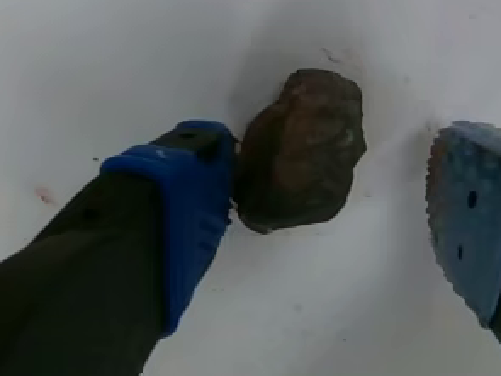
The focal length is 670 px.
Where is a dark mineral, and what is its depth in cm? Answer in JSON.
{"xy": [303, 145], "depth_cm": 10.5}
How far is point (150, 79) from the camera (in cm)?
11.9
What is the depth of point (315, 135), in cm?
10.5
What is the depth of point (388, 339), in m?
0.142
